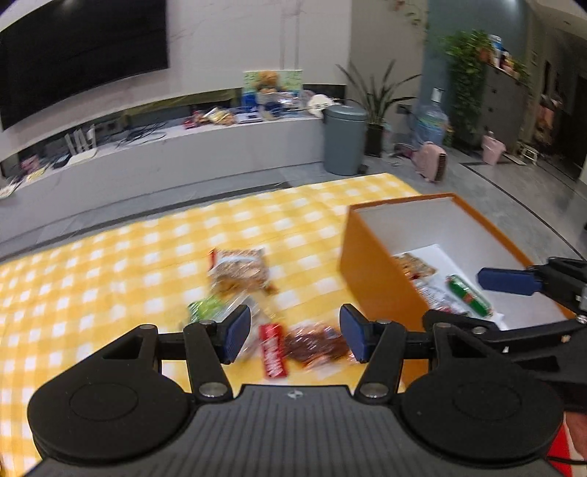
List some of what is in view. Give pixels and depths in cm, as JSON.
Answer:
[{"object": "brown bag", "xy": [239, 270], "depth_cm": 35.9}, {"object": "dark red packet", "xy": [316, 343], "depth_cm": 30.2}, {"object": "grey bin", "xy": [345, 141], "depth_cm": 146.0}, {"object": "yellow checked table", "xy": [110, 257], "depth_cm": 41.9}, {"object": "orange box", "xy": [371, 272], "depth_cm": 31.2}, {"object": "green sausage", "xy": [468, 294], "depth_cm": 33.8}]

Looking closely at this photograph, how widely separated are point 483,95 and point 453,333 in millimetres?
2632

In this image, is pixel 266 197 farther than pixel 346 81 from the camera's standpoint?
No

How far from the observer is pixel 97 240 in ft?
1.492

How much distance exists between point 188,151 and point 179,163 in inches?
3.45

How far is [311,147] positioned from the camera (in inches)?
63.59

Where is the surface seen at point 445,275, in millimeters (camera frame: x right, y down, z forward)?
(252, 47, 405)

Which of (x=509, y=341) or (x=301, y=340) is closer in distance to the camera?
(x=509, y=341)

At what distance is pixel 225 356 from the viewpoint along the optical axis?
0.097 meters

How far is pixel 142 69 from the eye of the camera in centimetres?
107.7

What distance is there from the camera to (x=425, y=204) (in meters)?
0.382

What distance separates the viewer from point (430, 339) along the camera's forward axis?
8.8 cm

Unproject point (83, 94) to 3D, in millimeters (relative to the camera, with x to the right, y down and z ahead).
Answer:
(-1236, -892, 1048)

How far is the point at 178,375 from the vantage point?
27.3 cm

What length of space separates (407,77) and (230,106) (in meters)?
1.399

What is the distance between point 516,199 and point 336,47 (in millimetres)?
1707

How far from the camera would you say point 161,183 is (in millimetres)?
1402

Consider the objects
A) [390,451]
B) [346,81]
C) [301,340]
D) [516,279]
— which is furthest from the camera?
[346,81]
